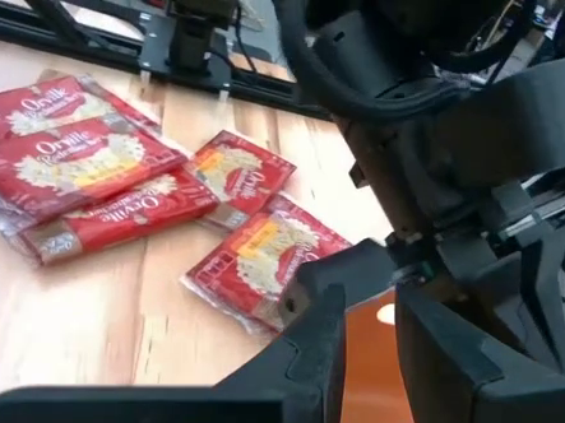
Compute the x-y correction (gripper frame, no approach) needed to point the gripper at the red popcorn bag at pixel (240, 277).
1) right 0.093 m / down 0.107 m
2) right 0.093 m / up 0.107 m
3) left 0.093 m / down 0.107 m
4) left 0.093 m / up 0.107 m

3

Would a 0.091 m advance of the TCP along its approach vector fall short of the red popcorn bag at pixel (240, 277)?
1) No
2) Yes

2

